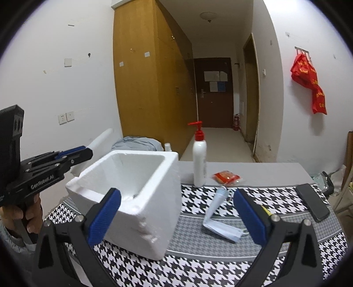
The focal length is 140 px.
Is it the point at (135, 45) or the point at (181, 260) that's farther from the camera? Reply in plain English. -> Of the pair the point at (135, 45) and the point at (181, 260), the one farther out is the point at (135, 45).
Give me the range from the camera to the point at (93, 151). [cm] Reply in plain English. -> In camera coordinates, the point at (93, 151) has a depth of 18.4 centimeters.
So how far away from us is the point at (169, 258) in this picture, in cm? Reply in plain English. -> The camera sees the point at (169, 258) at a depth of 20.7 centimeters.
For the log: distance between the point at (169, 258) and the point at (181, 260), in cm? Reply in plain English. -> The point at (169, 258) and the point at (181, 260) are 2.4 centimeters apart.
